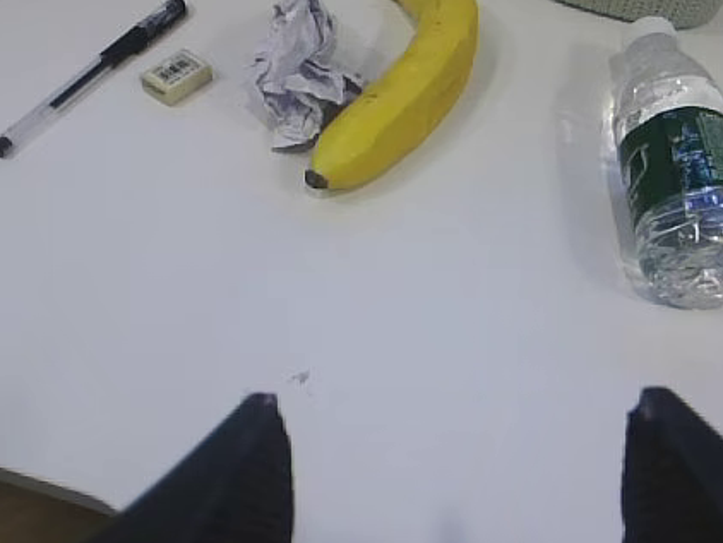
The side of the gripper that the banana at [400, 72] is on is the left.
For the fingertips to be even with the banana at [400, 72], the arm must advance 0.342 meters.
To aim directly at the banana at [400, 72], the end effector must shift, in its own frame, down.
